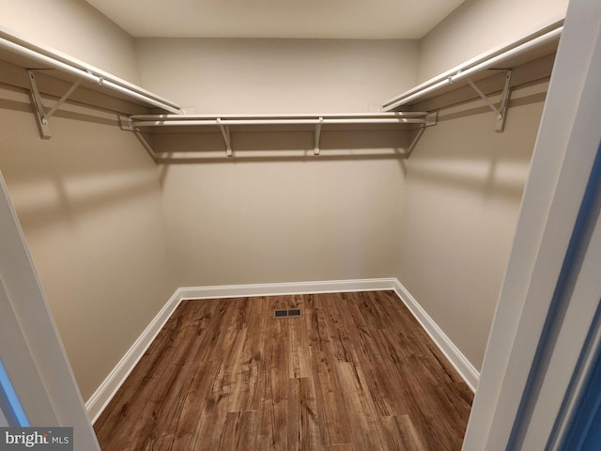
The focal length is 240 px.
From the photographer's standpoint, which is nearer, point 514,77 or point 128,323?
point 514,77

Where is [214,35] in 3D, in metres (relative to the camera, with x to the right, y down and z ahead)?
(-0.66, -1.45, 1.86)

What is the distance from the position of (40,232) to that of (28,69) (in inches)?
28.3

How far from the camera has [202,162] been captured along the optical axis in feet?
6.99

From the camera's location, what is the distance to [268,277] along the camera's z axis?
2477mm

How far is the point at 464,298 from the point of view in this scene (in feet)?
5.17

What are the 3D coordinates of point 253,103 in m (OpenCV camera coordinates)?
(-0.40, -1.02, 2.04)

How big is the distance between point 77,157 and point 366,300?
2418 millimetres

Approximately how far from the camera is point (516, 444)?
482 mm

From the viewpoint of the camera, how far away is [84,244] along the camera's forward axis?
4.41 ft

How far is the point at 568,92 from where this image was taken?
35 centimetres

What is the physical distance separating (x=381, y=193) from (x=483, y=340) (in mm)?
1356

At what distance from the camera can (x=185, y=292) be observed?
2432 mm

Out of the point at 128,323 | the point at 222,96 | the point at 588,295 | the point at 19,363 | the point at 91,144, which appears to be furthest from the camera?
the point at 222,96

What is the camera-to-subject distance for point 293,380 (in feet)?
5.10

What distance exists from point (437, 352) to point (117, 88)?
2.59m

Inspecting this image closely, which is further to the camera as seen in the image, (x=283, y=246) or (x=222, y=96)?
(x=283, y=246)

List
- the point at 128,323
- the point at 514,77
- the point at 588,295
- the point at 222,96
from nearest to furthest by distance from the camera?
the point at 588,295 < the point at 514,77 < the point at 128,323 < the point at 222,96

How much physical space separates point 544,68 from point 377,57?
1.28 meters

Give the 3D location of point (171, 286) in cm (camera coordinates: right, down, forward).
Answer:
(-122, 57, 230)

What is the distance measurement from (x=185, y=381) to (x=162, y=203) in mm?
1442

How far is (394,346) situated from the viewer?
5.99 ft

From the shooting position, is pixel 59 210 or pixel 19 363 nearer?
pixel 19 363
